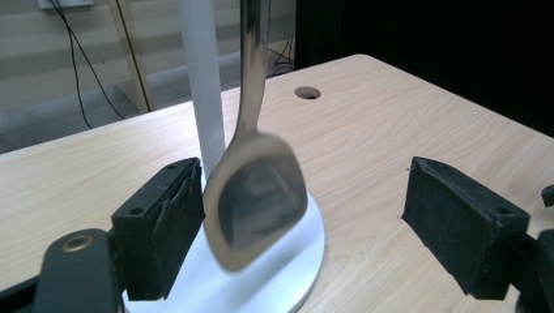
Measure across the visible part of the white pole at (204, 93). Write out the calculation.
True size ≈ 1.8 cm
Edge pixels: (191, 94), (220, 92)
Size in the image = √((220 - 191)² + (94 - 92)²) = 29 px
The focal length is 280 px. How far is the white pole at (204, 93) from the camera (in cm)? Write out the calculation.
Depth = focal length × true size / size in the image = 280 × 1.8 / 29 = 17.4 cm
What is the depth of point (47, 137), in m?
1.31
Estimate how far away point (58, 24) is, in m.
1.07
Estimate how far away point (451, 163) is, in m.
0.40
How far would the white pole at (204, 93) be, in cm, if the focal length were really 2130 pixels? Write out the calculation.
Depth = focal length × true size / size in the image = 2130 × 1.8 / 29 = 132.2 cm
